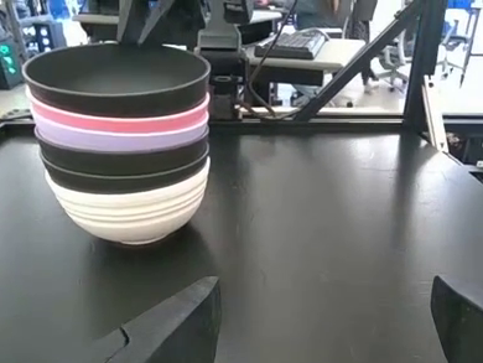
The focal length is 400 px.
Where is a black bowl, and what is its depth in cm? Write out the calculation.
Position in the image: (84, 161)
Edges: (41, 151), (205, 154)
Apparent size = √((205 − 41)² + (154 − 151)²) = 164 px
Actual size ≈ 13.4 cm
Distance = focal length × actual size / apparent size = 400 × 13.4 / 164 = 32.7 cm
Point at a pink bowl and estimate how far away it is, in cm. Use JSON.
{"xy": [178, 122], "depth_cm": 32.8}
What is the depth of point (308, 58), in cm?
106.2
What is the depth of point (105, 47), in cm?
38.5
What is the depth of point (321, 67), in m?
1.04
